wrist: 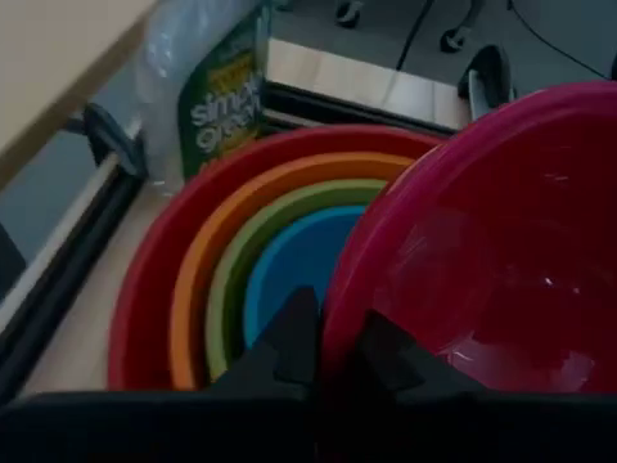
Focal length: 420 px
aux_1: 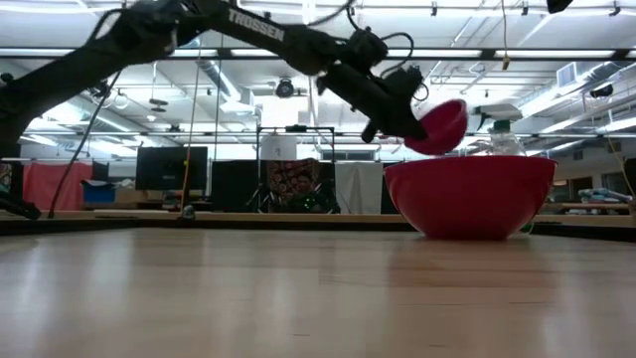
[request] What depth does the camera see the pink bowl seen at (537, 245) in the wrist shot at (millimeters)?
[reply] 133 mm
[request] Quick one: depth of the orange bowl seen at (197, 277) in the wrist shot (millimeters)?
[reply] 187 mm
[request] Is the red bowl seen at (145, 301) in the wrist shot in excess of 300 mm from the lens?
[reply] no
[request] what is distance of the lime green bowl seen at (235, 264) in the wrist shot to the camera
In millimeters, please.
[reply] 204 mm
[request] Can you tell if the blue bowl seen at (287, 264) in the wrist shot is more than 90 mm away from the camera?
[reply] yes
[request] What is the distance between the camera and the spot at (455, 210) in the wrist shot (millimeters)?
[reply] 122 mm
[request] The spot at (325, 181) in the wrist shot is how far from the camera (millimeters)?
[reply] 238 mm
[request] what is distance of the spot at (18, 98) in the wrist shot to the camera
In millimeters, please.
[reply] 314 mm
